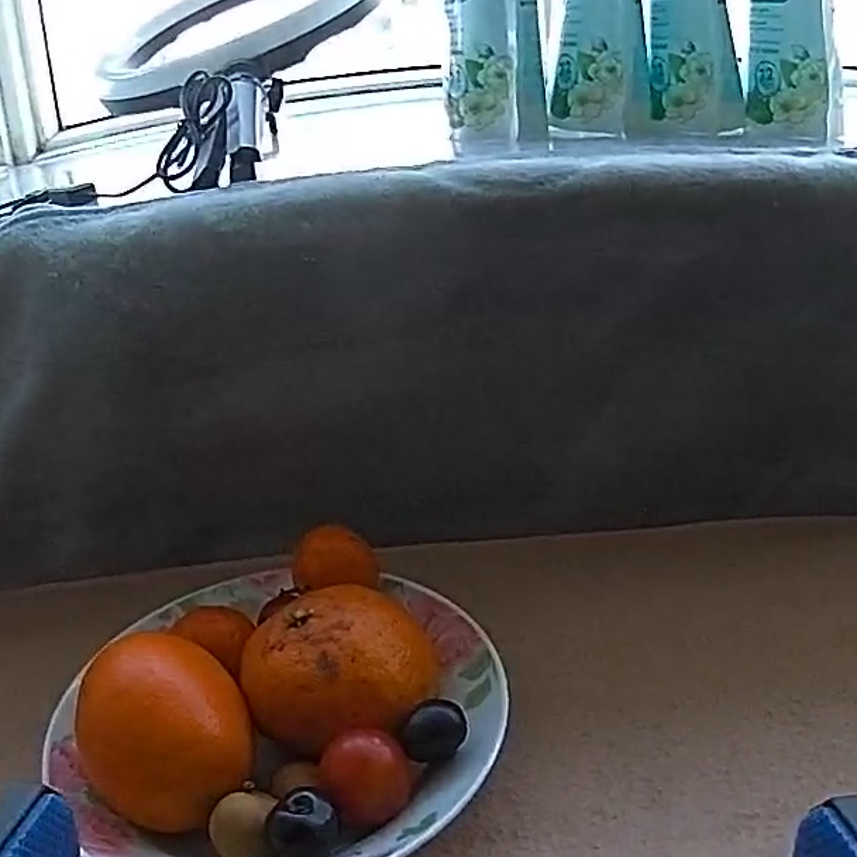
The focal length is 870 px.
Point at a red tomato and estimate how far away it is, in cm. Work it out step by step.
Location: (362, 777)
Edges: (337, 737), (395, 815)
Span in pixels = √((395 − 337)² + (815 − 737)²) = 97 px
Actual span ≈ 3.2 cm
Depth = focal length × actual span ÷ span in pixels = 870 × 3.2 ÷ 97 = 28.7 cm
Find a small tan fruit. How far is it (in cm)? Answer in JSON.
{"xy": [238, 825], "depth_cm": 26.9}
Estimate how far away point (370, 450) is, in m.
0.391
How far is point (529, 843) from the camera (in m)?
0.287
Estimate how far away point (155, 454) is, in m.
0.380
